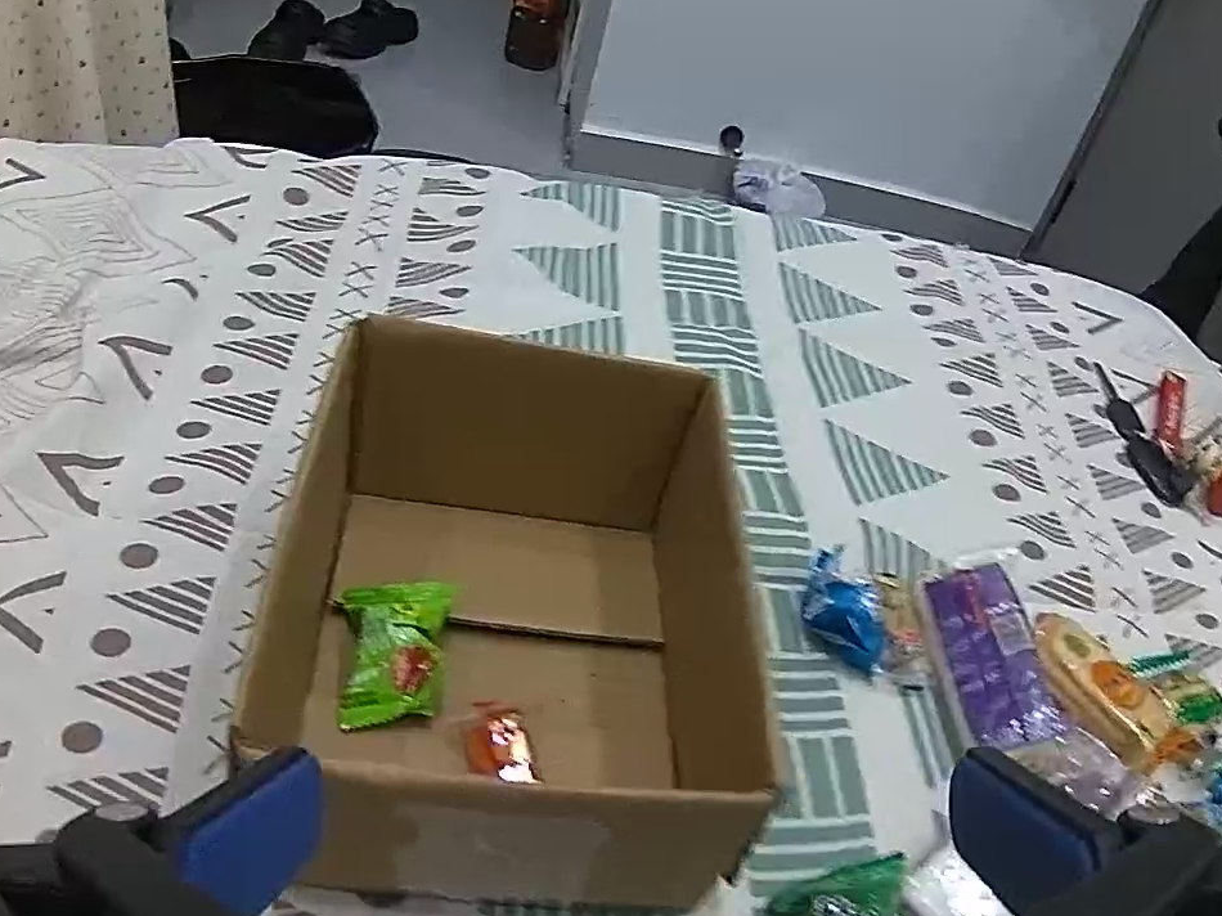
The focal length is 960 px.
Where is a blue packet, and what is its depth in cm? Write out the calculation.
Location: (843, 614)
Edges: (824, 549), (855, 671)
Apparent size = √((855 − 824)² + (671 − 549)²) = 126 px
Real size ≈ 6.0 cm
Distance = focal length × real size / apparent size = 960 × 6.0 / 126 = 45.7 cm
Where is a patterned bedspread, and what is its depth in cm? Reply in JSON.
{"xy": [10, 440], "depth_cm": 40.6}
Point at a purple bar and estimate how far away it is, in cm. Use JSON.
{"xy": [991, 654], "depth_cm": 42.5}
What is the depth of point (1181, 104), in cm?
134.5
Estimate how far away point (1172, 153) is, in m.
1.379
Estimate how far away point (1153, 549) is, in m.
0.546
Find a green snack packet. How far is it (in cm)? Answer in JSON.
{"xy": [396, 654], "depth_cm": 35.7}
